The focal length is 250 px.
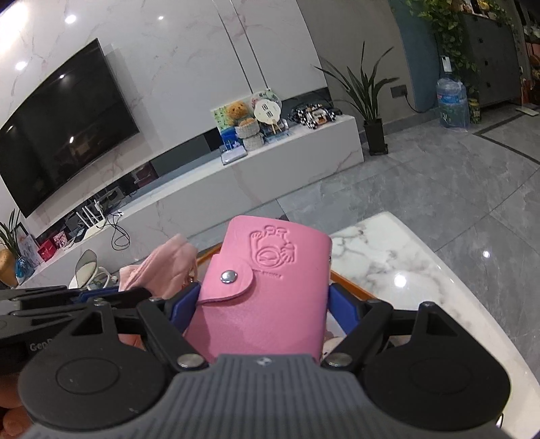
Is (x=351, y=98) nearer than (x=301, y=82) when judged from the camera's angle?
No

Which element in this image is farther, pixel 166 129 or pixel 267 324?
pixel 166 129

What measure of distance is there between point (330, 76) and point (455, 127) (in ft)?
3.51

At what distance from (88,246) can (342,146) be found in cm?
176.1

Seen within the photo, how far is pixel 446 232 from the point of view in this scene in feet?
2.75

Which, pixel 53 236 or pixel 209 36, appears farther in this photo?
pixel 53 236

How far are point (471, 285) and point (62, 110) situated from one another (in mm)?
2202

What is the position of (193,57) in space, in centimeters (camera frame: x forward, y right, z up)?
(122.2, -43.3, 101.5)

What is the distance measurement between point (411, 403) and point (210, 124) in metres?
1.63

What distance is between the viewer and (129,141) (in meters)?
1.39

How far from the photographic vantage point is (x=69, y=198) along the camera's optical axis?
1444 mm

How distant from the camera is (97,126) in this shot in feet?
3.91

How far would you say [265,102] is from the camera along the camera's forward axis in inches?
55.08

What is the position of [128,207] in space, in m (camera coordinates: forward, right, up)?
(1.478, -0.893, 0.131)

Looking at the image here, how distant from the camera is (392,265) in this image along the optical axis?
0.36 m

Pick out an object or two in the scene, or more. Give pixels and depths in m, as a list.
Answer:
- pink card holder (266, 290): 0.124 m

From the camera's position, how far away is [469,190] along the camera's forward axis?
946mm

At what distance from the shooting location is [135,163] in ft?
4.83
